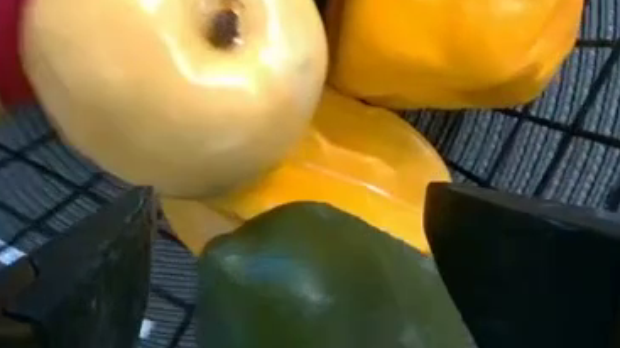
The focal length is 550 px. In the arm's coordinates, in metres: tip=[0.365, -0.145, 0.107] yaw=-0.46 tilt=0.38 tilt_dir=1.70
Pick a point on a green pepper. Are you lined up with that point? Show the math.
Green pepper: at (333, 313)
Going straight down, the gripper lands at: (314, 174)
Offset right in the picture: about 0.008 m
Offset up in the picture: about -0.022 m
Picture right, in the arm's axes = (cos(yaw), sin(yaw)) = (cos(-0.46), sin(-0.46)) = (0.896, -0.444)
Picture up, in the arm's axes = (-sin(yaw), cos(yaw)) = (0.444, 0.896)
Move = offset right * picture right + offset up * picture up = 0.008 * (0.896, -0.444) + (-0.022) * (0.444, 0.896) = (-0.003, -0.023) m
New position = tip + move = (0.365, -0.145) + (-0.003, -0.023) = (0.362, -0.168) m
Length of the move = sqrt((-0.003)^2 + (-0.023)^2) = 0.023 m
Lined up (within 0.02 m)? 0.023 >= 0.02, so no
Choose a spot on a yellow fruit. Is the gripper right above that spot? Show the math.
Yellow fruit: at (173, 44)
Going straight down, the gripper lands at: (314, 174)
Offset right in the picture: about -0.028 m
Offset up in the picture: about 0.033 m
Picture right, in the arm's axes = (cos(yaw), sin(yaw)) = (cos(-0.46), sin(-0.46)) = (0.896, -0.444)
Picture up, in the arm's axes = (-sin(yaw), cos(yaw)) = (0.444, 0.896)
Move = offset right * picture right + offset up * picture up = -0.028 * (0.896, -0.444) + 0.033 * (0.444, 0.896) = (-0.010, 0.042) m
New position = tip + move = (0.365, -0.145) + (-0.010, 0.042) = (0.355, -0.103) m
Length of the move = sqrt((-0.010)^2 + 0.042^2) = 0.043 m
Lined up (within 0.02 m)? 0.043 >= 0.02, so no
